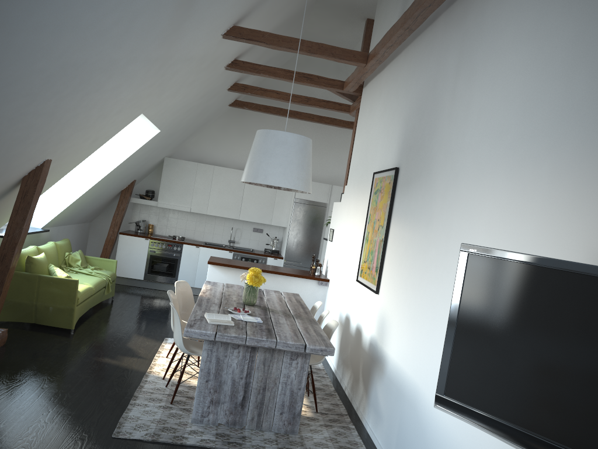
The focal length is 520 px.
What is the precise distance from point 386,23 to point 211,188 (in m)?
4.57

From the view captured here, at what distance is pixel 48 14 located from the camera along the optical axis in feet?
9.63

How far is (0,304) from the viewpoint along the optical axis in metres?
5.01

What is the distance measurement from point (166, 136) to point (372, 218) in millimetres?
4076

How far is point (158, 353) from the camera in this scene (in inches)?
220

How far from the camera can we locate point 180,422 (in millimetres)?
3974

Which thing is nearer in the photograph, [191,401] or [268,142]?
[191,401]

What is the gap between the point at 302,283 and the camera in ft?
23.5

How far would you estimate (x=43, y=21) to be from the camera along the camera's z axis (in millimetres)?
2956

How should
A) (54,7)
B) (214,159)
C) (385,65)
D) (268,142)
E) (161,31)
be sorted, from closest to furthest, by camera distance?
(54,7)
(161,31)
(268,142)
(385,65)
(214,159)

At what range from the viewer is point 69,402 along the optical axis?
403 centimetres

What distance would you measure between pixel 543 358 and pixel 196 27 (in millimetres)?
4254

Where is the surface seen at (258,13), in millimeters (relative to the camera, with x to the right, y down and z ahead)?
(-455, -2395, 5891)

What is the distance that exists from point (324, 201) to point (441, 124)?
5600 millimetres

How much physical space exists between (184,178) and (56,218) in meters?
2.53

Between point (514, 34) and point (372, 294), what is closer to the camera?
point (514, 34)

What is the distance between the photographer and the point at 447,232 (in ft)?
11.4

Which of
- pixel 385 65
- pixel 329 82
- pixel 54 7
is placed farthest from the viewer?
pixel 329 82

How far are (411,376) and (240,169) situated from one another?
22.7 ft

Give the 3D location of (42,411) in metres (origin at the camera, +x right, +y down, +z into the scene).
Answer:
(-1.88, 1.37, 3.80)

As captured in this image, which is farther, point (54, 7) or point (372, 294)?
point (372, 294)

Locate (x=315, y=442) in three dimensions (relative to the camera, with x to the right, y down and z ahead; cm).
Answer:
(13, 169, 402)

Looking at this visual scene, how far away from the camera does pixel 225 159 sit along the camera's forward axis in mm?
9948
